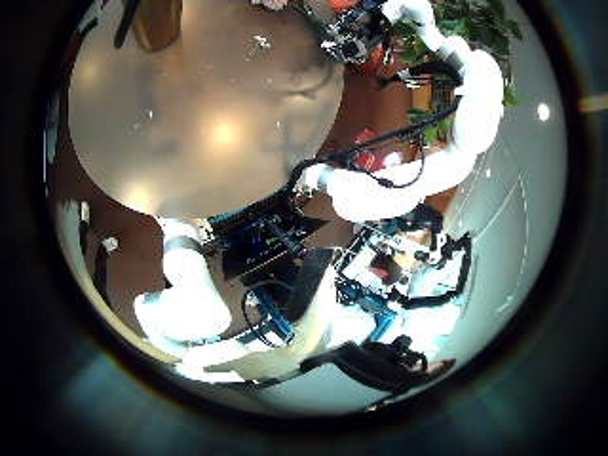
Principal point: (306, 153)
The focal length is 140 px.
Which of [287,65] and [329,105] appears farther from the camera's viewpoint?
[329,105]

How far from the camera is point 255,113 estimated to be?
1.102 ft

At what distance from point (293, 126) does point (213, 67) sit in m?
0.261

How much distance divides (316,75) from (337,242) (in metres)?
2.885

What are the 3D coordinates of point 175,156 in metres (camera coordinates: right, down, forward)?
(-0.269, 0.005, 0.230)

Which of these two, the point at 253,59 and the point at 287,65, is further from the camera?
the point at 287,65

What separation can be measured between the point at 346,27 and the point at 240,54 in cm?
30.9

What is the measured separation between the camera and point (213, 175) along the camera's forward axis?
293mm

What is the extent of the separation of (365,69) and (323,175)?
1.772 m

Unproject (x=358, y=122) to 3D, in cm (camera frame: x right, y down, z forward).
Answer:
(78.0, -48.2, 207.1)

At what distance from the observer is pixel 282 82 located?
366mm

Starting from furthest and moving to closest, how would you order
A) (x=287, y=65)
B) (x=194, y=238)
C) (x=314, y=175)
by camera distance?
(x=314, y=175), (x=287, y=65), (x=194, y=238)

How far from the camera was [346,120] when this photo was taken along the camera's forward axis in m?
1.865

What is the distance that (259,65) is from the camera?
31.3 centimetres

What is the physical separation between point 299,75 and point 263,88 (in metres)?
0.130

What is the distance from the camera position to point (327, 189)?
0.438 metres

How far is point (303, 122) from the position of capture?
44.2 centimetres

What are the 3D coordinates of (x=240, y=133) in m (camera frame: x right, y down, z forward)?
(-0.156, -0.049, 0.321)

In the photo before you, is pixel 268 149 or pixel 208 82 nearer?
pixel 208 82

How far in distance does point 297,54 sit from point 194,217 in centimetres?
52.3

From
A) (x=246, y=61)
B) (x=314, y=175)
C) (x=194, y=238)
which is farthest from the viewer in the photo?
(x=314, y=175)

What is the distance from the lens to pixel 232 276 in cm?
25.8

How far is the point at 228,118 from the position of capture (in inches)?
11.65
